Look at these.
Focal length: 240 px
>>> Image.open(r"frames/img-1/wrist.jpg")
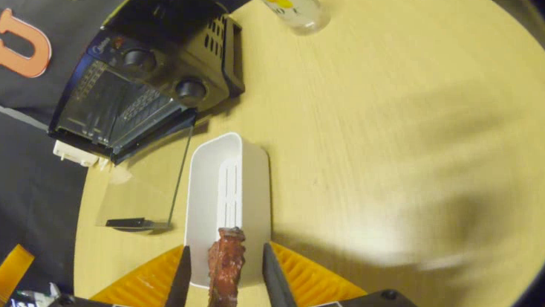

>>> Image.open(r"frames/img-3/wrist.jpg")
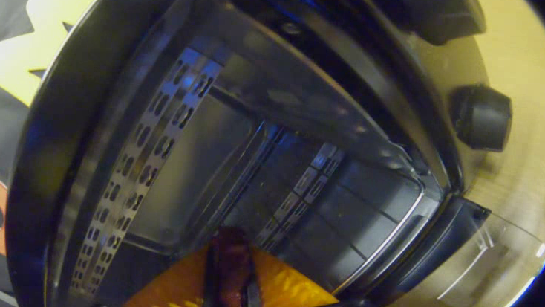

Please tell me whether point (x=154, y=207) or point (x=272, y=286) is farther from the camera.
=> Point (x=154, y=207)
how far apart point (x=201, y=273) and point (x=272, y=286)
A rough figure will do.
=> About 3 centimetres
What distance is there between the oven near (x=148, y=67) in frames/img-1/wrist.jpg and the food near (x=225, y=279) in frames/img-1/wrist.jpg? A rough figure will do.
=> About 22 centimetres
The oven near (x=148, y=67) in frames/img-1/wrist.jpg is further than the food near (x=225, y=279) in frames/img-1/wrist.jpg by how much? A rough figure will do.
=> About 11 centimetres
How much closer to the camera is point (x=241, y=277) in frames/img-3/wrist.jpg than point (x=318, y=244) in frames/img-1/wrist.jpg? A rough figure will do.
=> 9 centimetres
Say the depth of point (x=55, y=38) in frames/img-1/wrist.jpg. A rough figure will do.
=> About 42 centimetres
